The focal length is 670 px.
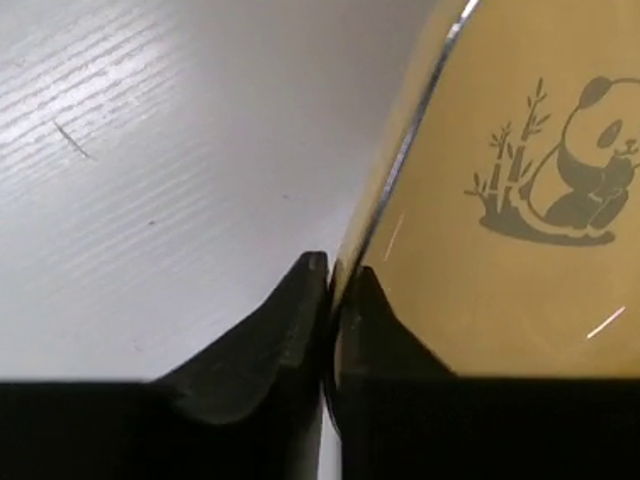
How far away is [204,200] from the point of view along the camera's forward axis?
273mm

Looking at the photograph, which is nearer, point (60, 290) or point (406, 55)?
point (406, 55)

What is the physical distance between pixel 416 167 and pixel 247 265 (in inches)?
5.70

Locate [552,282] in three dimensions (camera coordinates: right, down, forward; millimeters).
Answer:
(66, 12, 186)

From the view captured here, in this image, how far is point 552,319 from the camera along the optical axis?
191 mm

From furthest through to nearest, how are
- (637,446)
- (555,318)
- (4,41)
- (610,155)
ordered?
(4,41) > (555,318) > (610,155) > (637,446)

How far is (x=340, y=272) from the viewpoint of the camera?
0.443ft

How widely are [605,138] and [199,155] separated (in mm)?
157

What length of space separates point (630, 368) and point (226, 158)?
165 millimetres

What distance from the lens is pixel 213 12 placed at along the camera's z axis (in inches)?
9.65

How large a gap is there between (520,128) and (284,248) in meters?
0.146

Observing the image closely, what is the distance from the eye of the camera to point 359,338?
98 mm

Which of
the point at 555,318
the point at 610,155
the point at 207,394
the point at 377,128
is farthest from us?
the point at 377,128

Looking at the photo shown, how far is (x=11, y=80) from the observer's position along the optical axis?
245 mm

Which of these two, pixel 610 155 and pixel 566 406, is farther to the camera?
pixel 610 155

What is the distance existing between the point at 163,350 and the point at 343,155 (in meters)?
0.116

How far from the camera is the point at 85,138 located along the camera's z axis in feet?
0.844

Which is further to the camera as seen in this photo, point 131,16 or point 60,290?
point 60,290

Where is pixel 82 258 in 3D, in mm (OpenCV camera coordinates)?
(-96, 7, 276)

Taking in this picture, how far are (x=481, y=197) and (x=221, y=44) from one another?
0.131 m

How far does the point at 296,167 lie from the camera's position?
10.73 inches

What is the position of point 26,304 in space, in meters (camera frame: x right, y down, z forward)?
(-0.119, 0.026, 0.280)

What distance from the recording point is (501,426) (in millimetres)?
33
